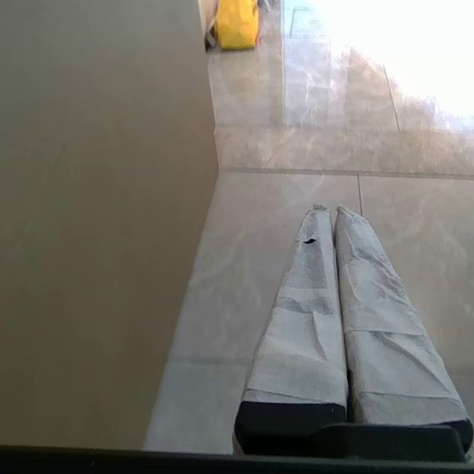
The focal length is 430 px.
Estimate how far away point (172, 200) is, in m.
0.826
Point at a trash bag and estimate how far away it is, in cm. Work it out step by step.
Pixel: (236, 20)
Edges: (215, 24), (258, 24)
Apparent span = 258 - 215 = 43 px
True span ~ 18.1 cm
Distance from the camera = focal length * true span / apparent span = 430 * 18.1 / 43 = 181.0 cm
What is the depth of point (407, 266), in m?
0.991
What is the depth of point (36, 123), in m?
0.404
